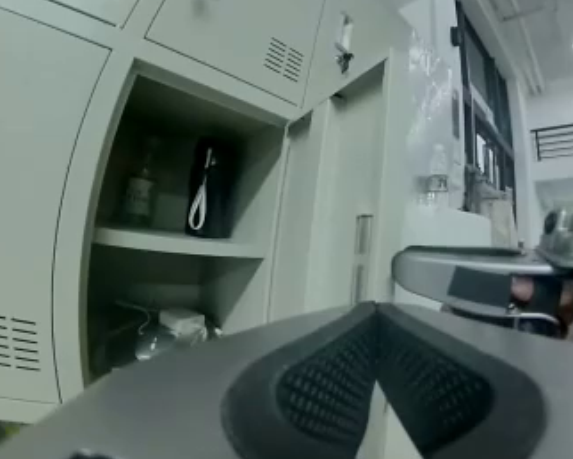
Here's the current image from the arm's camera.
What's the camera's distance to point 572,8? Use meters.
approx. 1.860 m
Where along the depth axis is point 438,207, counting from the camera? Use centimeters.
approx. 58.8 cm
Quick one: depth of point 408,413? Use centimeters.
approx. 8.9 cm
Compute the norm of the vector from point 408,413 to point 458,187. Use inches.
approx. 81.2 in
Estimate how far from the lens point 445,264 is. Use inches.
approx. 5.8 in
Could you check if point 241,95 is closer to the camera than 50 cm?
yep
